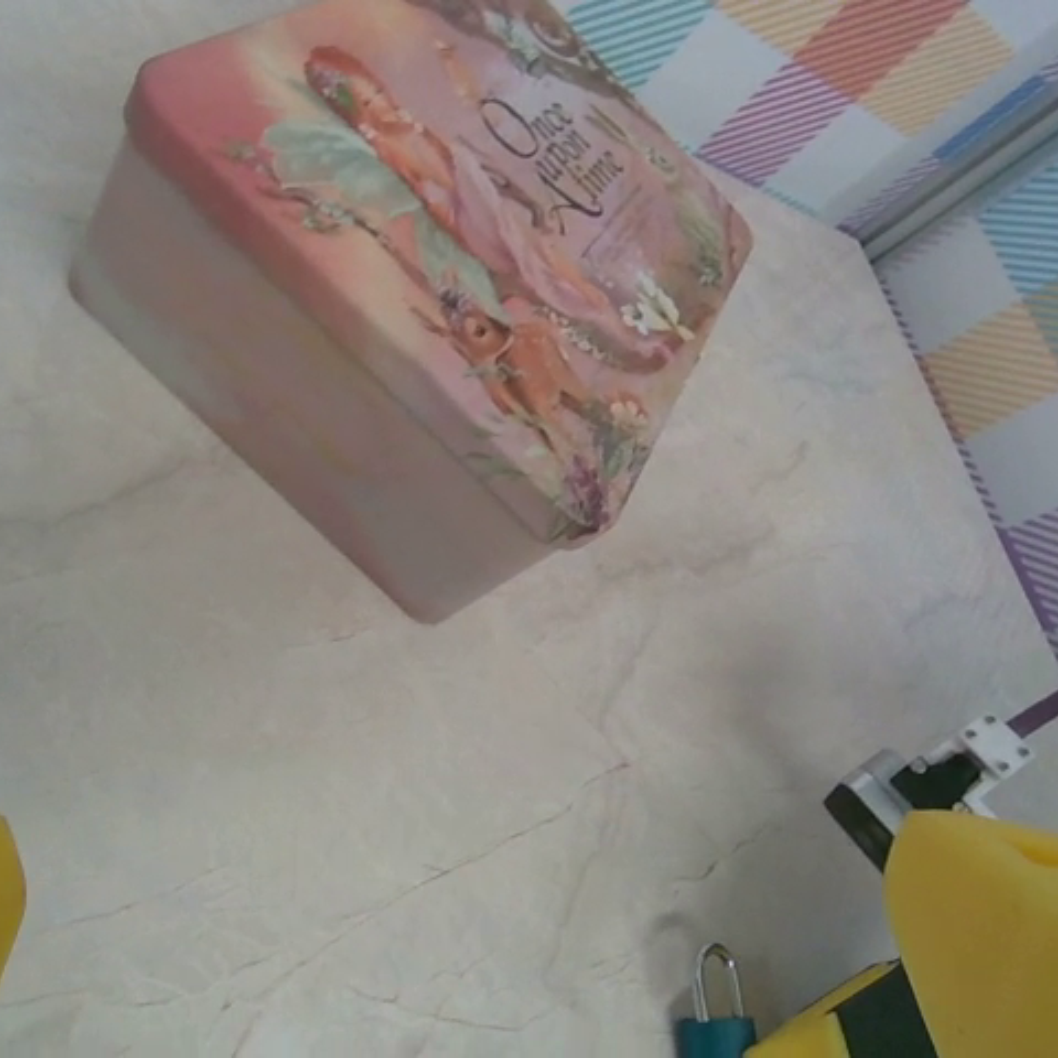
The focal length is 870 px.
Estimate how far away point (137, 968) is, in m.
0.21
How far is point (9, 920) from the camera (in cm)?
9.2
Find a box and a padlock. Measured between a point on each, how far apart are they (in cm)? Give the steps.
Box: at (417, 289), depth ≈ 24.5 cm
Padlock: at (717, 1017), depth ≈ 30.7 cm
Offset in the image plane ≈ 26.4 cm
Depth offset = 30.7 - 24.5 = 6.2 cm
Straight-line distance = √(offset in the image plane² + depth offset²) = √(26.4² + 6.2²) = 27.1 cm
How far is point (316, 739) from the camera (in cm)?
26.4
